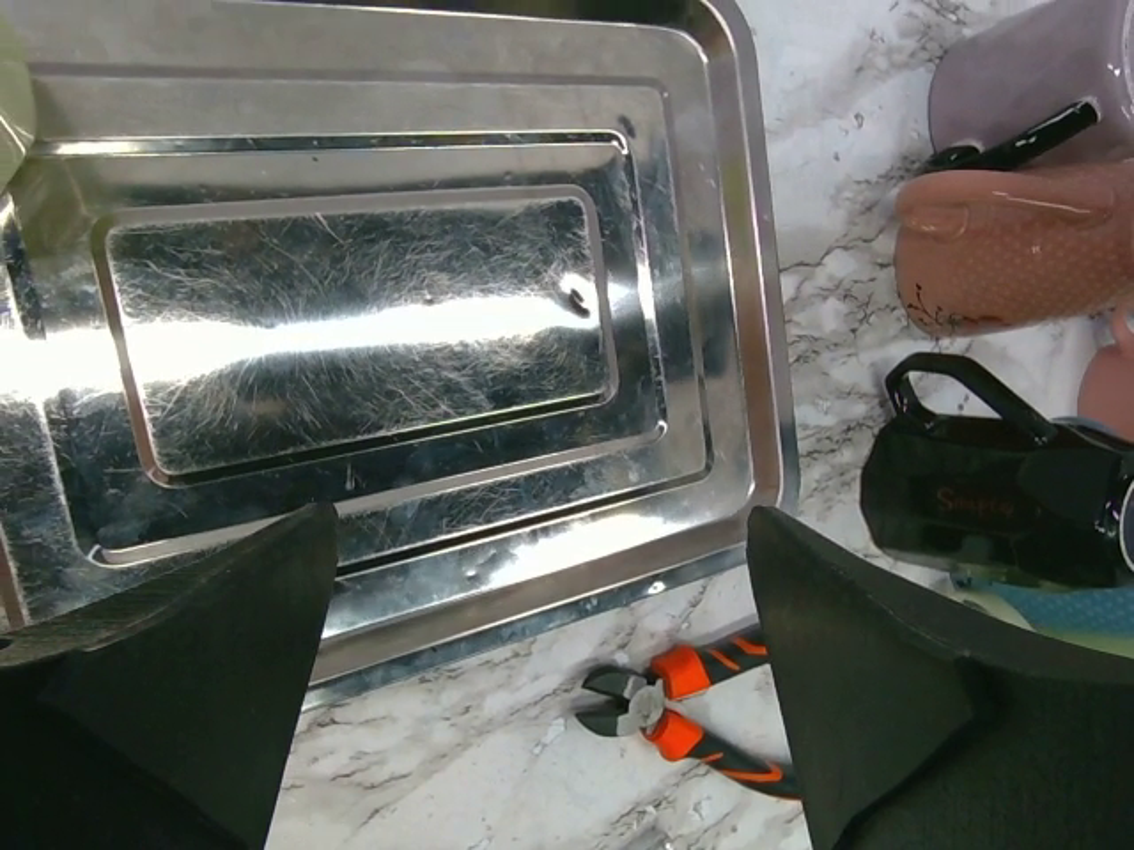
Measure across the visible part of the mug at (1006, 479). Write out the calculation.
Real size ≈ 8.4 cm
Opposite edges: (987, 576), (1023, 401)
Size in pixels = sqrt((1023 - 987)^2 + (576 - 401)^2) = 179 px
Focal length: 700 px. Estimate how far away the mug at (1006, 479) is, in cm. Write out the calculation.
Distance from the camera = focal length * real size / size in pixels = 700 * 8.4 / 179 = 32.8 cm
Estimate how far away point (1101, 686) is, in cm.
5.0
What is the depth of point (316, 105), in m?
0.239
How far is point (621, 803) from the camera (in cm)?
31.3
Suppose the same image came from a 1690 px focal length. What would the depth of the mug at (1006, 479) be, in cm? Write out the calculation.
Distance from the camera = focal length * real size / size in pixels = 1690 * 8.4 / 179 = 79.3 cm
